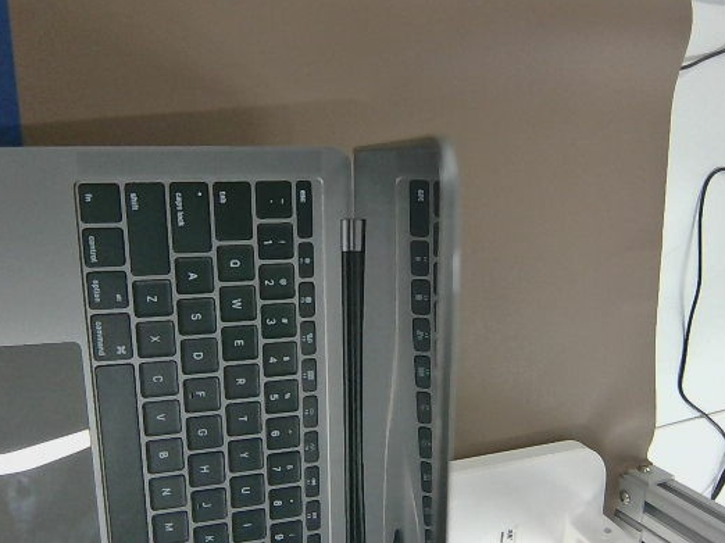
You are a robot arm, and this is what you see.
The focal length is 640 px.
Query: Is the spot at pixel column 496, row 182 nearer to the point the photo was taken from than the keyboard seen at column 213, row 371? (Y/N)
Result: N.
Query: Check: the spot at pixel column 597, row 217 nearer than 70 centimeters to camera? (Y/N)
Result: Y.
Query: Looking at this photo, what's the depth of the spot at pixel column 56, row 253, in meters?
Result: 0.289 meters.
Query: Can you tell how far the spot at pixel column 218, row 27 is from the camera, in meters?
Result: 0.311 meters.
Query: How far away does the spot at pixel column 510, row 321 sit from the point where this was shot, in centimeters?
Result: 40.4 centimeters.
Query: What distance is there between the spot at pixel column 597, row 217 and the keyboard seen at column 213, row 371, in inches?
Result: 10.4 inches.
